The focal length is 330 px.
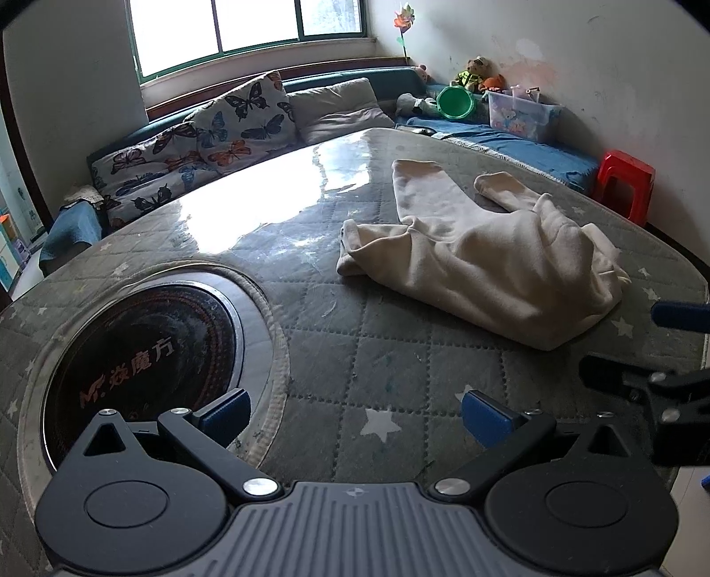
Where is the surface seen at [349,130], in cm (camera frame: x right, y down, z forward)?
(-5.1, -101.7, 164.3)

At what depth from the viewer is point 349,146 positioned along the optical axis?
0.551 meters

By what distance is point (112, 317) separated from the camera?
27.8cm

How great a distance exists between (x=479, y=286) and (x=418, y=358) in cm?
6.9

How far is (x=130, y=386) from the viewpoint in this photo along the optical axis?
21.9cm

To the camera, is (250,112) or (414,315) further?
(250,112)

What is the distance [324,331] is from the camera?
0.791 ft

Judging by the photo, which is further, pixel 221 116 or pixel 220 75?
pixel 220 75

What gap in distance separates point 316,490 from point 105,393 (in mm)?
258

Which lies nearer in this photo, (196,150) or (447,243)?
(447,243)

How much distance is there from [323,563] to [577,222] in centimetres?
43.2

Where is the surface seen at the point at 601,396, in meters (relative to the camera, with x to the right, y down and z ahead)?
(0.169, 0.057, 0.177)

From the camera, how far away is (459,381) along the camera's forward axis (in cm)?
20.3

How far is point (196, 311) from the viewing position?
0.900 ft

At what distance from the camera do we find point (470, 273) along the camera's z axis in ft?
0.767

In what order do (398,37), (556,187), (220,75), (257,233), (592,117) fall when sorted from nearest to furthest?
(257,233) < (556,187) < (592,117) < (220,75) < (398,37)

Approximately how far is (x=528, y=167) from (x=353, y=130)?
976mm

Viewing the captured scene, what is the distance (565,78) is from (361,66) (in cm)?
152.0

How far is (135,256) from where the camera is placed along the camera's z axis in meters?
0.355

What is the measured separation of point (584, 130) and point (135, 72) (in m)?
2.578

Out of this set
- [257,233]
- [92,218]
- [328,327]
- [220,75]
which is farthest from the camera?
[220,75]

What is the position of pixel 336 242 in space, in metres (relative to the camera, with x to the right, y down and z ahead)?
(-0.022, -0.070, 0.322)

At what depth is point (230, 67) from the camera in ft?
5.978
